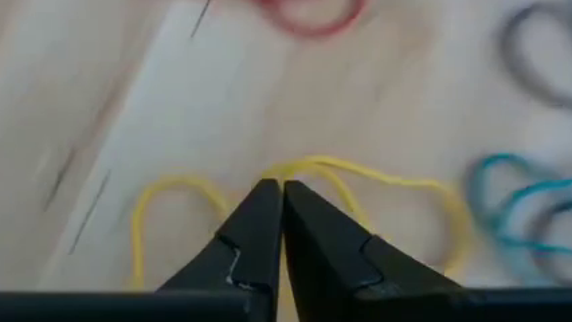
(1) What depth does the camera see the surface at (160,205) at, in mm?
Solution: Depth: 130 millimetres.
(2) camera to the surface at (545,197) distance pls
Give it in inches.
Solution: I'd estimate 6.0 inches.
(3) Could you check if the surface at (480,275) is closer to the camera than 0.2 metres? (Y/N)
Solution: Y
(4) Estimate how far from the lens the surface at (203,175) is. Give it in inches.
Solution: Roughly 5.2 inches from the viewpoint.
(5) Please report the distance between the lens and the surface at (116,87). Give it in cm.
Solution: 13.3 centimetres from the camera.
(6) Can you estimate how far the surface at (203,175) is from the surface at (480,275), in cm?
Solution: About 9.1 centimetres, straight-line.
